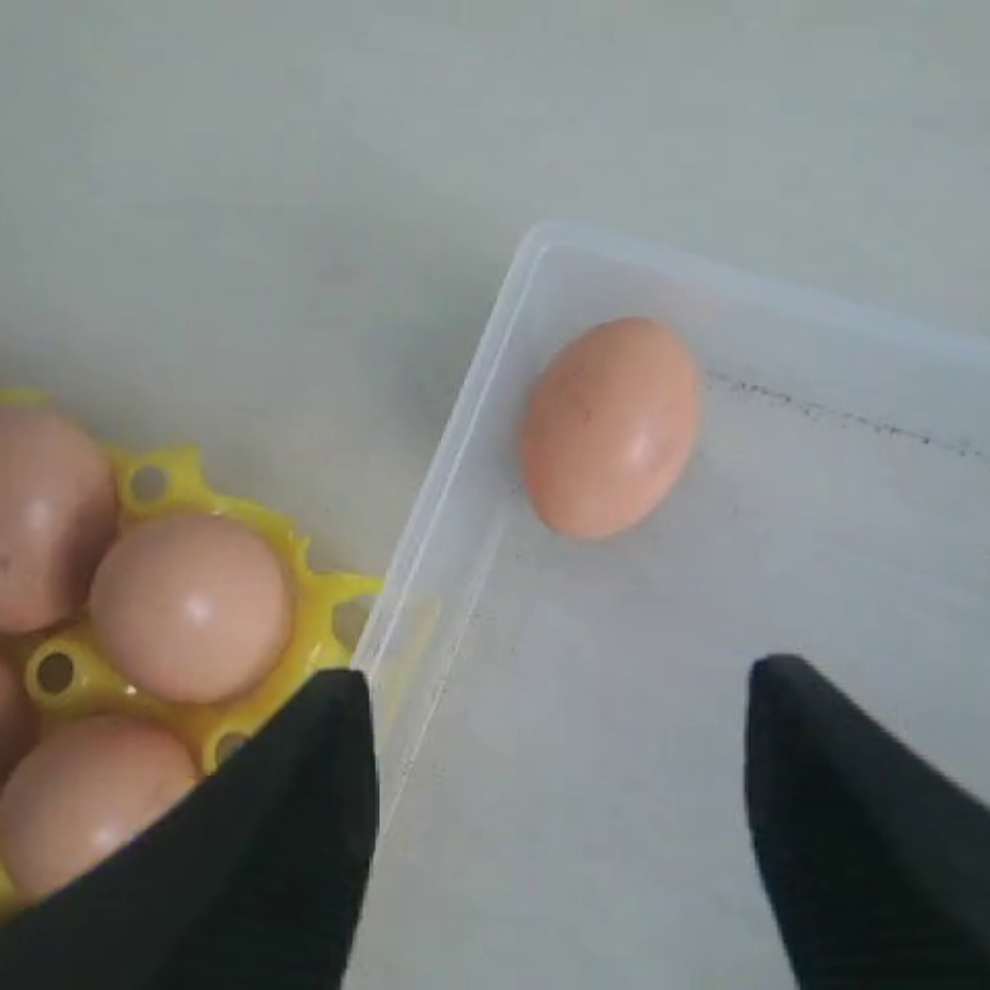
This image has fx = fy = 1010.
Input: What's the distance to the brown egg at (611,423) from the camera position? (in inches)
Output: It's about 9.4 in away.
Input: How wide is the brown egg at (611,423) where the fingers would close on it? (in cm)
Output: It's about 4.1 cm across.
